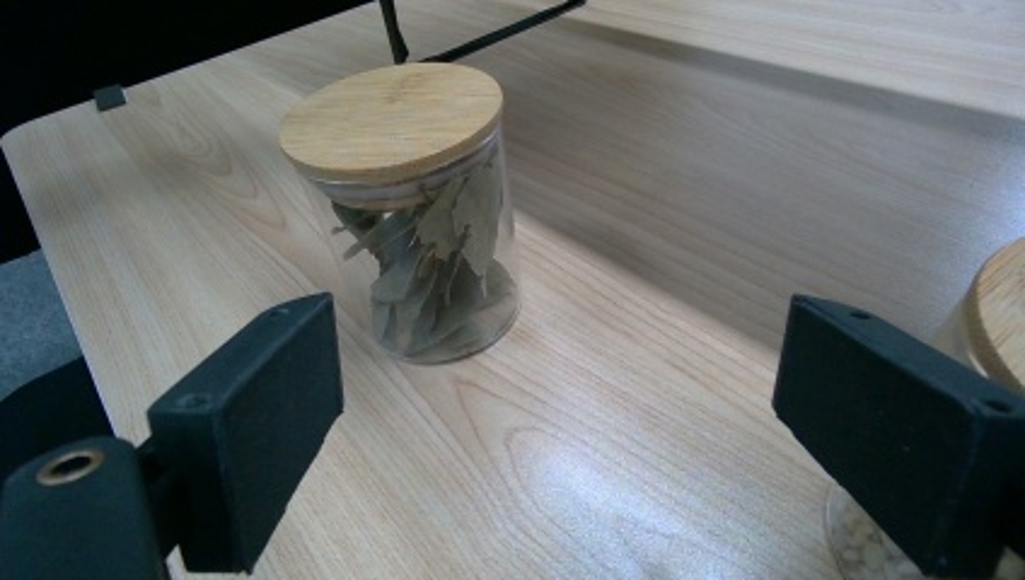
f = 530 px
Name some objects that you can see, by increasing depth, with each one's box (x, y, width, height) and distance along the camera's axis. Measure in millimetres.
glass jar with wooden lid: [827, 239, 198, 341], 82 mm
glass jar with wooden lid: [280, 63, 240, 299], 134 mm

